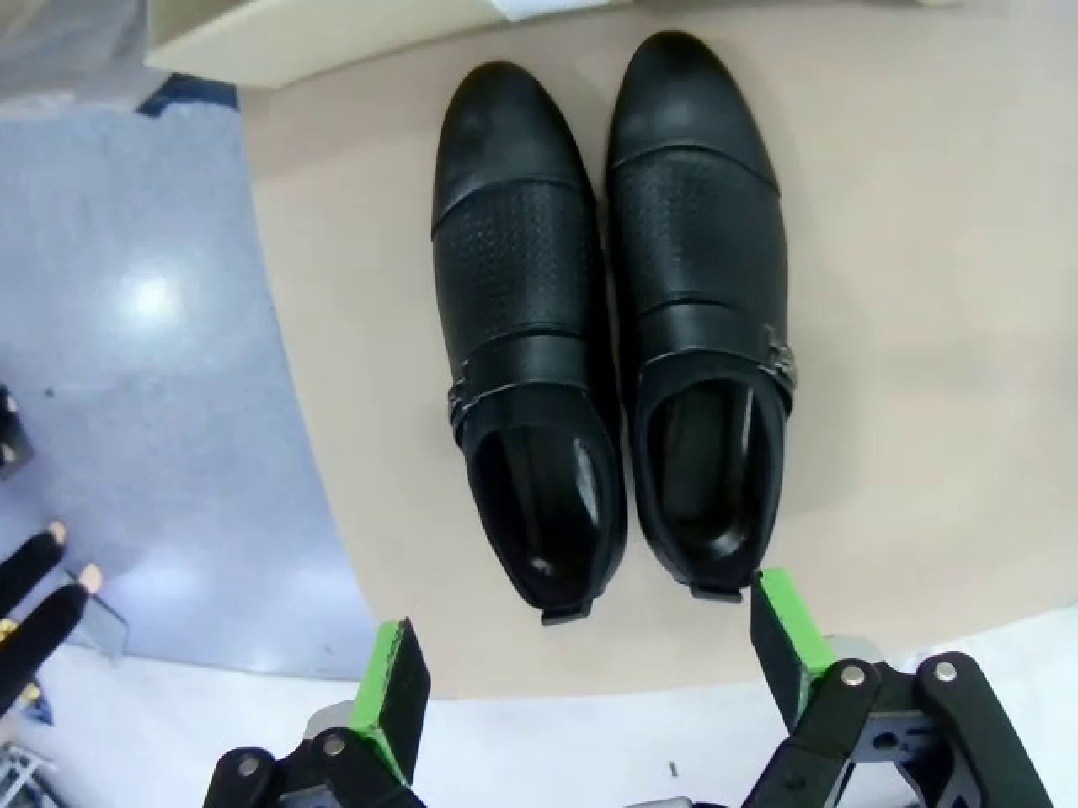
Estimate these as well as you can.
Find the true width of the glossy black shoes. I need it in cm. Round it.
approx. 8 cm
